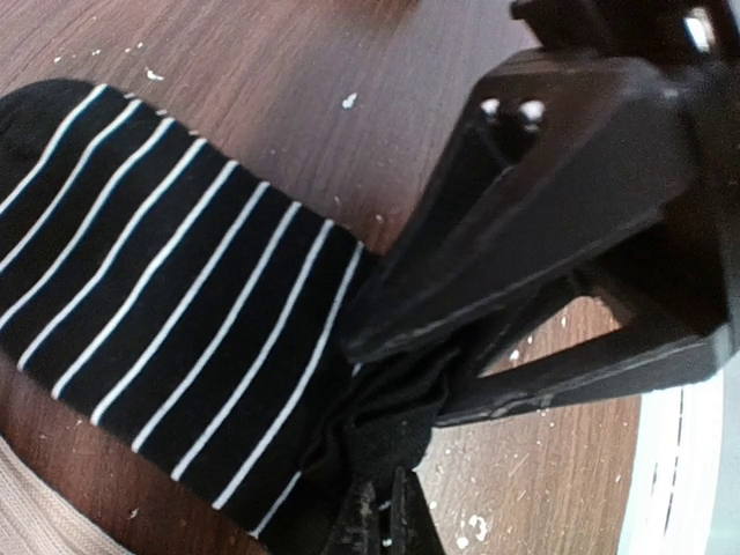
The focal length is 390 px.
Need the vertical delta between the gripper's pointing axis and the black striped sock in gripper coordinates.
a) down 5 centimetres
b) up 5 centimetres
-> b
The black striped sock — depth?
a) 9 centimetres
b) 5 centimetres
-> a
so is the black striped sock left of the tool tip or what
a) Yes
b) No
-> a
